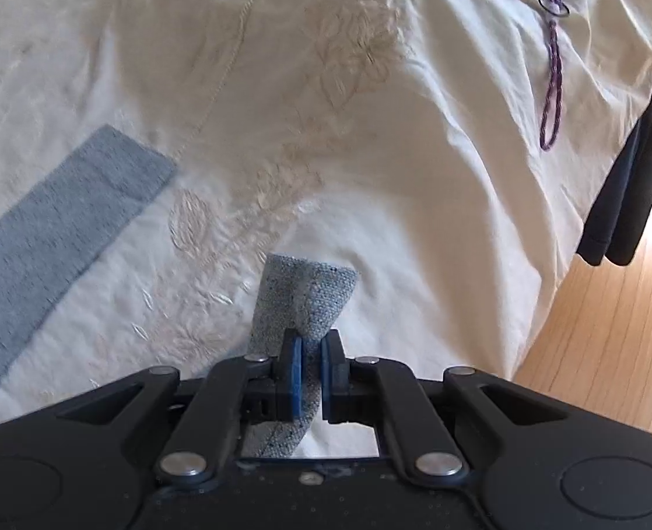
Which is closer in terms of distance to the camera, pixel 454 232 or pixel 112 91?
pixel 454 232

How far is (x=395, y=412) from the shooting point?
7.5 centimetres

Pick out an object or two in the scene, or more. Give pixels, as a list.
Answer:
- purple cord [553, 84]
- pant leg cuff [308, 289]

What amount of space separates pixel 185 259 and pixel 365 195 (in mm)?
150

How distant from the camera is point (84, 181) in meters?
0.39

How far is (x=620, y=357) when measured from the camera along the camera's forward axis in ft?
2.86

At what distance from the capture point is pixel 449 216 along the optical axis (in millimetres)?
309

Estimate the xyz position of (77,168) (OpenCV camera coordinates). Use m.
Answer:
(-0.261, -0.099, 0.400)

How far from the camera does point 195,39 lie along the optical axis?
42.2 centimetres

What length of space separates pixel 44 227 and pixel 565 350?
1.02 m

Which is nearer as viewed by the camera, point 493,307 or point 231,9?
point 493,307

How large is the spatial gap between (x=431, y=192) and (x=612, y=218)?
15.06 inches

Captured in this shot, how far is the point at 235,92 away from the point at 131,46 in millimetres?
213

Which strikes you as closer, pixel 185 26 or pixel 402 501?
pixel 402 501

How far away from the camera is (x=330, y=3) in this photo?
0.32 metres

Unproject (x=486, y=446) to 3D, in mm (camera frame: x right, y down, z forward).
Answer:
(28, 32, 68)

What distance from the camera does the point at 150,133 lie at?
41.5 cm

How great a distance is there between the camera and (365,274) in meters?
0.31
